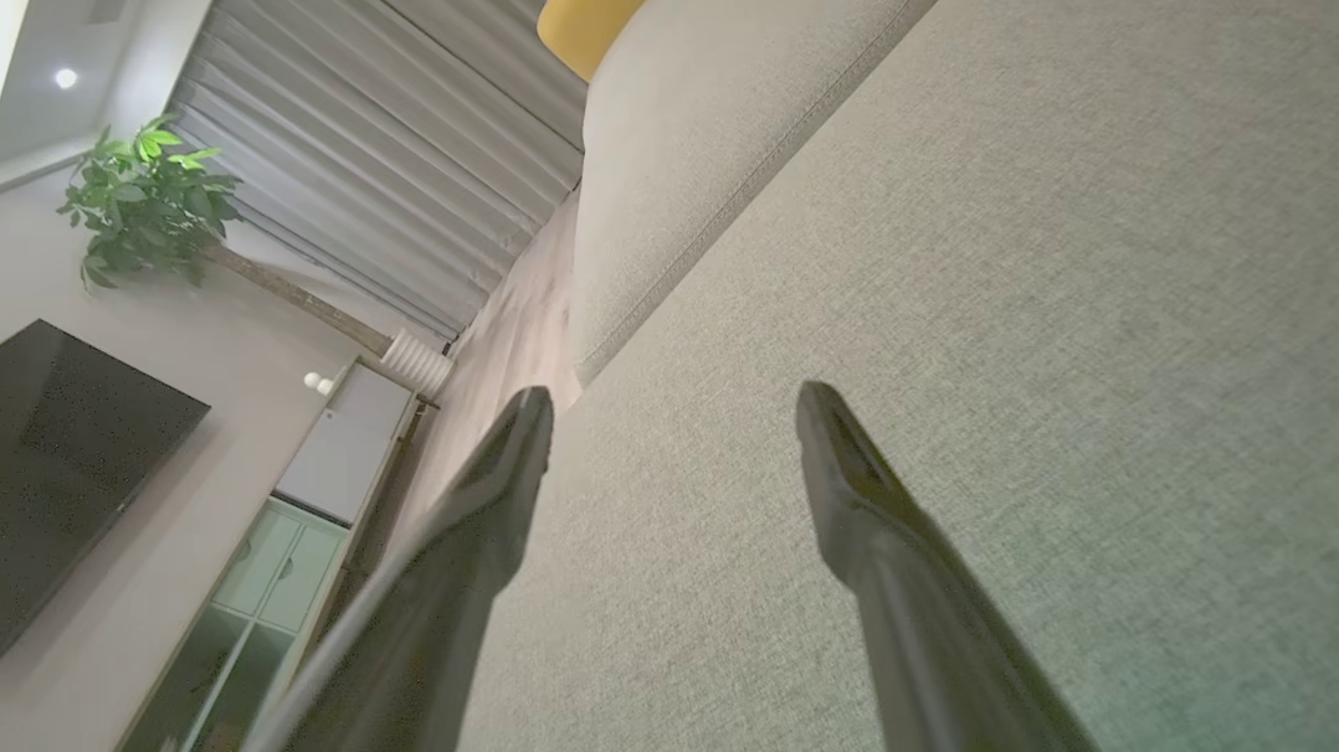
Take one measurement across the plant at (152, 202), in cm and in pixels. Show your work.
Real span ~ 76.7 cm
Edges: (103, 287), (185, 147)
Apparent span = sqrt((185 - 103)**2 + (287 - 147)**2) = 162 px
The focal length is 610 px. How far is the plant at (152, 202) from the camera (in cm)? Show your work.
Distance from the camera = focal length * real span / apparent span = 610 * 76.7 / 162 = 288.8 cm
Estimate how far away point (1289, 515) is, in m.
0.114
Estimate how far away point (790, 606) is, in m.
0.191
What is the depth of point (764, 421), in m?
0.249
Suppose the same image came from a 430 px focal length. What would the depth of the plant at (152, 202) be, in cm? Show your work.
Distance from the camera = focal length * real span / apparent span = 430 * 76.7 / 162 = 203.6 cm
